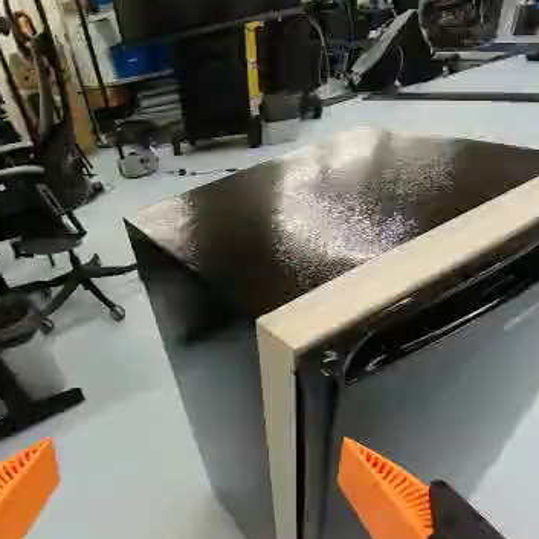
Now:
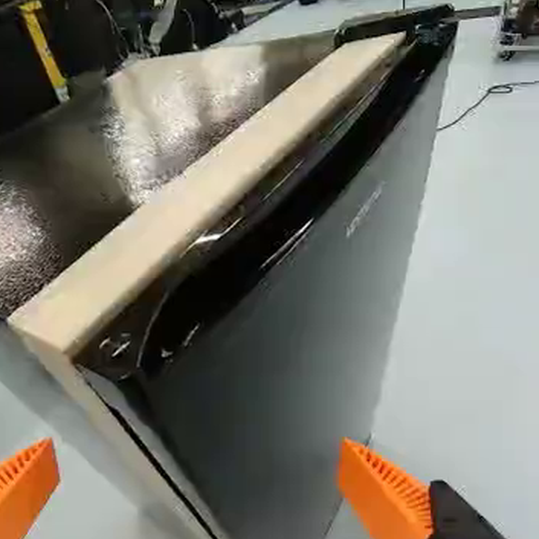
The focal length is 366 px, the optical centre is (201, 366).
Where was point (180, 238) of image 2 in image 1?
[390, 296]
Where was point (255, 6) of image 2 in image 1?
[475, 52]
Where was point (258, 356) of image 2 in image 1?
[407, 393]
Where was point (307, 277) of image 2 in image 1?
[464, 349]
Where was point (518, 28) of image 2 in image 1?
out of view
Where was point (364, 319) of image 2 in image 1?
[496, 398]
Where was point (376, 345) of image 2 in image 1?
[498, 427]
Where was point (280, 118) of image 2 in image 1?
[481, 225]
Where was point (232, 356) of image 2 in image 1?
[393, 386]
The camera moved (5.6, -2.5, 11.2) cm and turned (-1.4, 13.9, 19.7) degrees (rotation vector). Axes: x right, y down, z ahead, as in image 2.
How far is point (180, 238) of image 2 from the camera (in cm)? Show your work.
In image 1: (390, 296)
Lens distortion: small
Corrected for the turn = (390, 296) rotated by (1.4, -13.9, -19.7) degrees = (258, 252)
Disparity in x = 258 − 180 = 78 px
Pixels from centre = 258 − 201 = 57 px
Depth = (focal length × move right − pixels from centre × move ahead) / disparity = (366 × 5.6 − 57 × 11.2) / 78 = (2049.6 − 638.4) / 78 = 1411.2 / 78 = 18.1 cm
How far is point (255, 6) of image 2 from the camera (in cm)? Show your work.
In image 1: (475, 52)
Lens distortion: too large to triangulate
Depth by eye ≈ 546.1 cm
